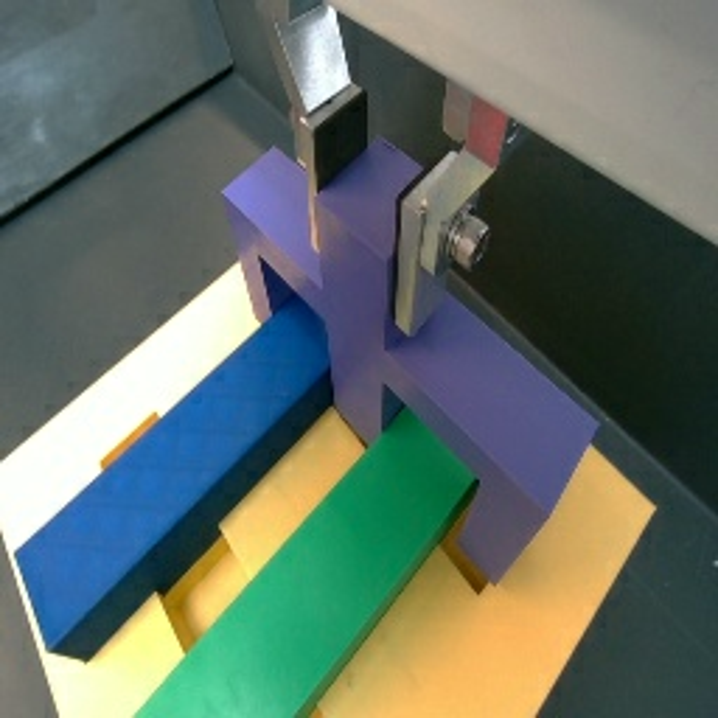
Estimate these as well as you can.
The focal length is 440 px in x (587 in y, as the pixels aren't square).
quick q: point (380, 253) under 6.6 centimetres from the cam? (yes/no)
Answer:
no
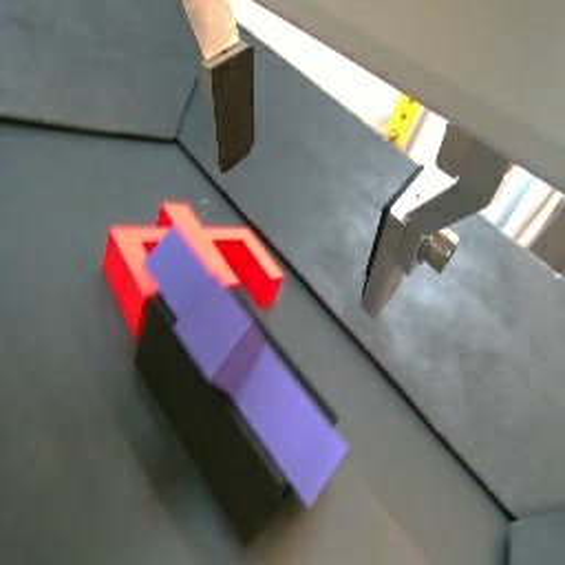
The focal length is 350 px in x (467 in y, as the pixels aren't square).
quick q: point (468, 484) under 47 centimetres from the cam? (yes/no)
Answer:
yes
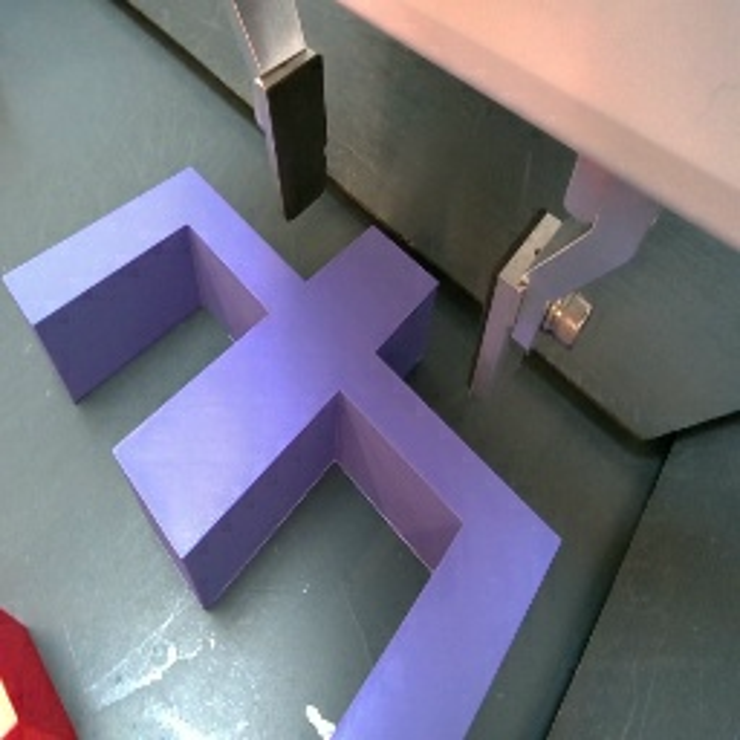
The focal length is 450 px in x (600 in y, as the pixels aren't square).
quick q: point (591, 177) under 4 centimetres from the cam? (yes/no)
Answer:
no
